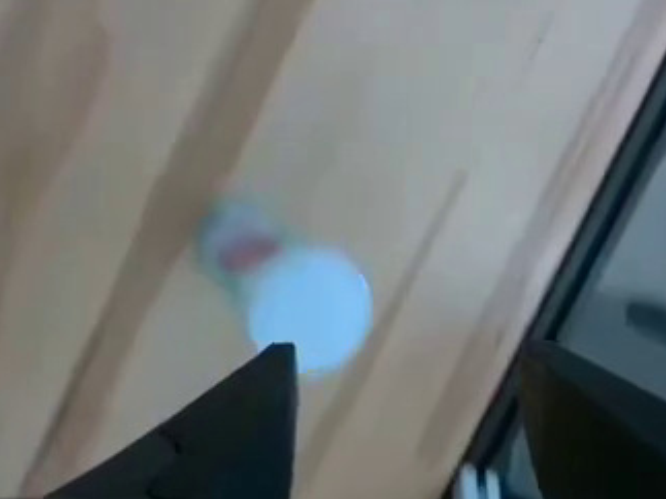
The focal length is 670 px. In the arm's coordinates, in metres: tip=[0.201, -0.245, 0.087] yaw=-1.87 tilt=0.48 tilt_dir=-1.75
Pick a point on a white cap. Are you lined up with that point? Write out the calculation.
White cap: at (310, 293)
Going straight down, the gripper lands at: (321, 307)
Gap right in the picture ≈ -0.002 m
Gap up in the picture ≈ 0.004 m
Picture right, in the arm's axes = (cos(yaw), sin(yaw)) = (cos(-1.87), sin(-1.87)) = (-0.295, -0.956)
Picture up, in the arm's axes = (-sin(yaw), cos(yaw)) = (0.956, -0.295)
Move = gap right × picture right + gap up × picture up = -0.002 × (-0.295, -0.956) + 0.004 × (0.956, -0.295) = (0.004, 0.001) m
Target = tip + move = (0.201, -0.245) + (0.004, 0.001) = (0.205, -0.244) m
Distance to move = √(0.004² + 0.001²) = 0.004 m
Lined up (within 0.02 m)? 0.004 < 0.02, so yes
